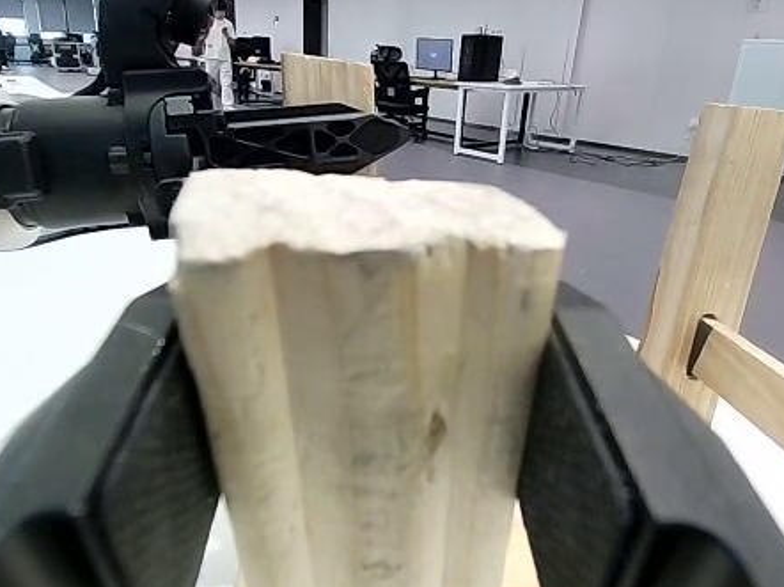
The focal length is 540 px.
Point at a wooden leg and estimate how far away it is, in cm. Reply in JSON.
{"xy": [364, 316], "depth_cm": 6.4}
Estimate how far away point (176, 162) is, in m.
0.176
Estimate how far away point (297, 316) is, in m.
0.064
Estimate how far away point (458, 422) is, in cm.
7.2
